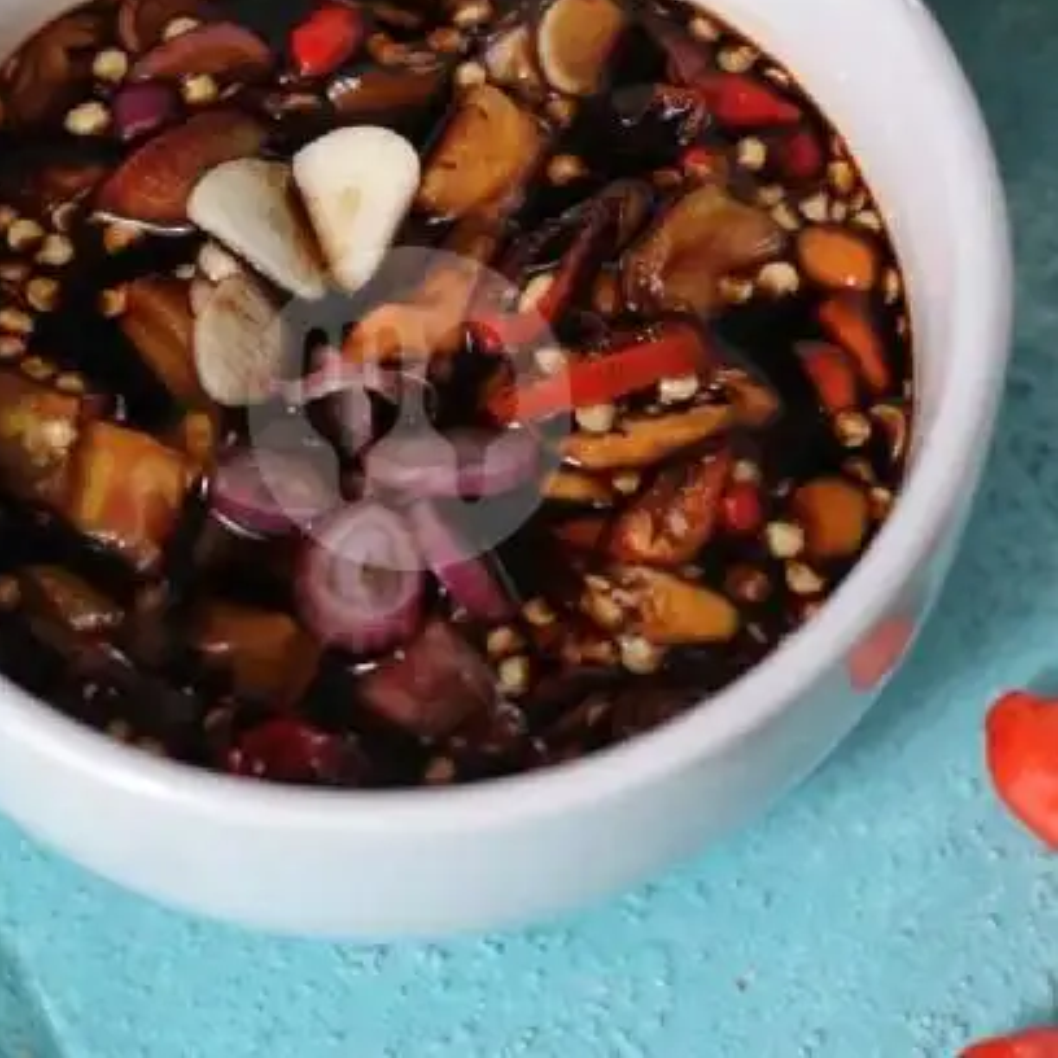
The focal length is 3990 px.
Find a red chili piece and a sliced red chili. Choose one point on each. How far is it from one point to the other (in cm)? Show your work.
Red chili piece: at (745, 102), depth: about 39.5 cm
Sliced red chili: at (605, 374), depth: about 37.9 cm
Gap in the image plane: about 3.1 cm
Depth gap = 39.5 - 37.9 = 1.6 cm
Straight-line distance = sqrt(gap in the image plane^2 + depth gap^2) = sqrt(3.1^2 + 1.6^2) = 3.5 cm
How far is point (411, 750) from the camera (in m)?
0.362
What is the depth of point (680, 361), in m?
0.380
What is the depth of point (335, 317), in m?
0.387
